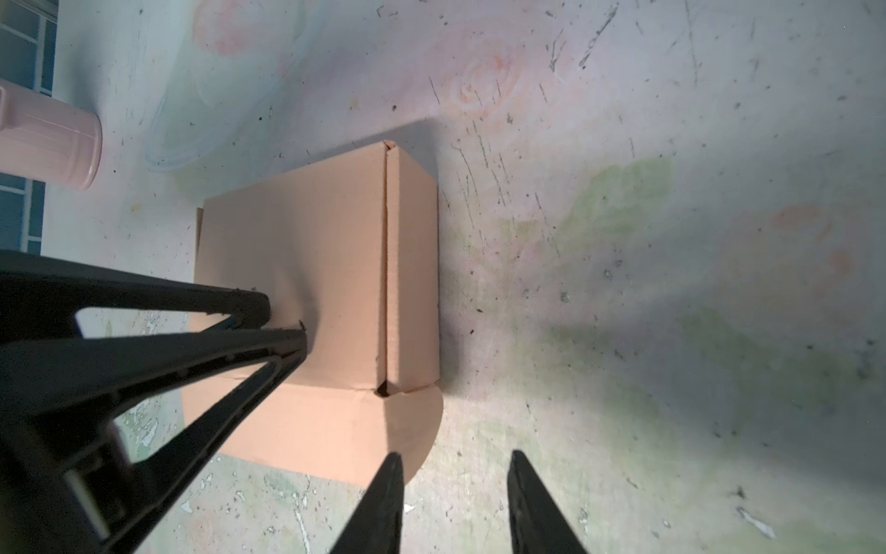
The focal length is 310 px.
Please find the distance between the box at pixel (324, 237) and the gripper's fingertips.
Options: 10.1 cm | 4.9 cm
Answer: 10.1 cm
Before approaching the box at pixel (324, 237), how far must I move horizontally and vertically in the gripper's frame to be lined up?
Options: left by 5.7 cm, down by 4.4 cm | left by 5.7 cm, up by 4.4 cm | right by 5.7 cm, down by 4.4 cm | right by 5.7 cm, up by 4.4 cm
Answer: left by 5.7 cm, up by 4.4 cm
